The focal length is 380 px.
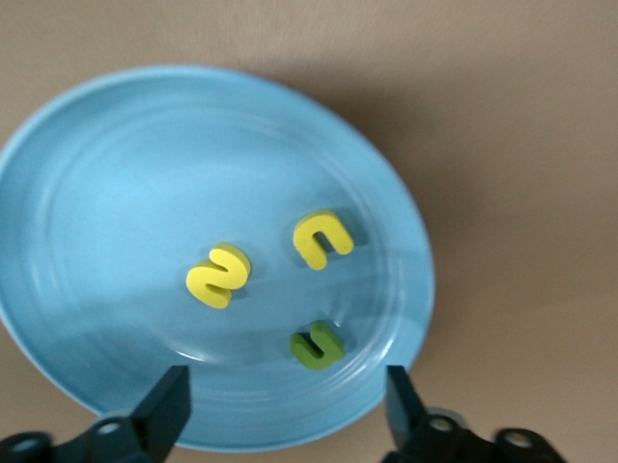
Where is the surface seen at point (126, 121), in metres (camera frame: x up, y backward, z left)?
(0.045, -0.146, 0.073)

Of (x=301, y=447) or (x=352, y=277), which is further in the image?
(x=301, y=447)

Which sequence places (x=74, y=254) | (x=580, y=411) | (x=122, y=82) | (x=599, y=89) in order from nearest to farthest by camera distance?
(x=122, y=82), (x=599, y=89), (x=74, y=254), (x=580, y=411)

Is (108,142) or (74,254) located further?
(74,254)

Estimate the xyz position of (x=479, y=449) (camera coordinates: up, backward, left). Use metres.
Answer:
(-0.059, -0.103, -0.047)

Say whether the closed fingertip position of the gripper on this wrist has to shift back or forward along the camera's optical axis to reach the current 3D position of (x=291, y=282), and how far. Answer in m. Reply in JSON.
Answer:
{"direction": "forward", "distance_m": 0.020}

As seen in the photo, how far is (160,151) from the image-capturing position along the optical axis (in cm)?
15.6

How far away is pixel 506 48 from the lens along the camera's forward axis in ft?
0.486

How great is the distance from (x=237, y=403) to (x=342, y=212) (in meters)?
0.128

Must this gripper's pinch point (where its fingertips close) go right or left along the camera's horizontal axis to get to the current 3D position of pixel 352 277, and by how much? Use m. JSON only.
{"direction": "right", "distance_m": 0.030}

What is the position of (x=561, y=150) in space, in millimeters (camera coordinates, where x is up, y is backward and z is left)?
(38, -165, -111)

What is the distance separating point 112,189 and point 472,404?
23.3cm

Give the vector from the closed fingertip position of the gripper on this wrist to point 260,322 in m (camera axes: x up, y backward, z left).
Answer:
(0.017, -0.029, 0.016)

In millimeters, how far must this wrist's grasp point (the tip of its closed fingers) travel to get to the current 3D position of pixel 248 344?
42

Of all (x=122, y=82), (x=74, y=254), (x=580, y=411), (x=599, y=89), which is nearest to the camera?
(x=122, y=82)

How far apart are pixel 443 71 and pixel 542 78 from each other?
4.1cm

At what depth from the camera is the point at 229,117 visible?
14.5 cm

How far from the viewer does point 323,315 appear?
19.2cm

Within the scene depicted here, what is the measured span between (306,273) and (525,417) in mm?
174

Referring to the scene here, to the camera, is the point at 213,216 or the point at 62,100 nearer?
the point at 62,100

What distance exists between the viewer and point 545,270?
7.45 inches

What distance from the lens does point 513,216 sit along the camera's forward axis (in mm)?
177

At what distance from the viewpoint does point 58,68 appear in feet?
0.495

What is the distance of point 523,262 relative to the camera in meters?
0.187

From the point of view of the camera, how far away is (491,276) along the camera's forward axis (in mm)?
191

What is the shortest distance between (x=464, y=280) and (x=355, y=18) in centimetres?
13.2
